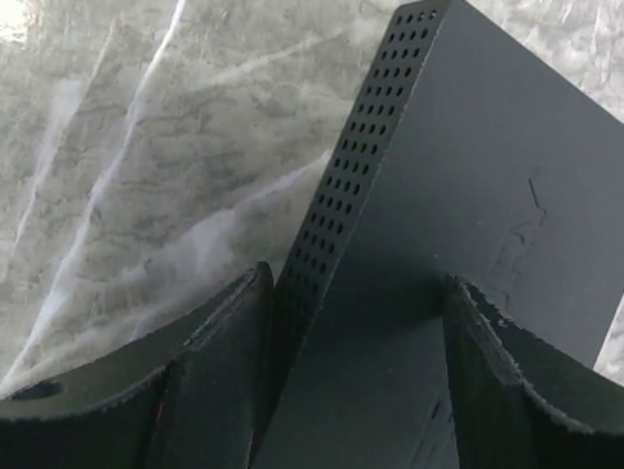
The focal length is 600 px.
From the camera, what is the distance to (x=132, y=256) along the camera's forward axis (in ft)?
0.47

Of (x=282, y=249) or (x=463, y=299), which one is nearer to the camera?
(x=463, y=299)

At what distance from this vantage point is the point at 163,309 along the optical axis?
0.485 ft

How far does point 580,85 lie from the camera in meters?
0.19

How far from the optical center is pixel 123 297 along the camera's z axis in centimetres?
14.4

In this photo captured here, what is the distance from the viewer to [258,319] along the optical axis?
13.5cm

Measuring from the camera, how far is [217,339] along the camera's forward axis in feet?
0.34

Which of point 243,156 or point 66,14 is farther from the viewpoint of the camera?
point 243,156

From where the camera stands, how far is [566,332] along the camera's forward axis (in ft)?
0.56

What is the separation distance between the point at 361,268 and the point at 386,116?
3.6 centimetres

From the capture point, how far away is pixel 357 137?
0.479 feet

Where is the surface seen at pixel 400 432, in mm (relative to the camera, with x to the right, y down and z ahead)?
(22, 50, 152)

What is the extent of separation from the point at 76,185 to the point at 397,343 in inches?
3.18

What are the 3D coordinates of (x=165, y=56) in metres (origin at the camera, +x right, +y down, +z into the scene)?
(-0.032, -0.040, 0.136)

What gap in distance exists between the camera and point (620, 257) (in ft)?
0.56

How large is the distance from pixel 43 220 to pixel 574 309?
0.457 ft

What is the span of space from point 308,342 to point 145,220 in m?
0.05

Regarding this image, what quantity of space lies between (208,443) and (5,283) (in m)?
0.06

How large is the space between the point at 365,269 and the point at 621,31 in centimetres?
13.0

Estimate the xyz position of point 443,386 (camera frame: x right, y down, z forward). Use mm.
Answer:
(34, 39, 154)
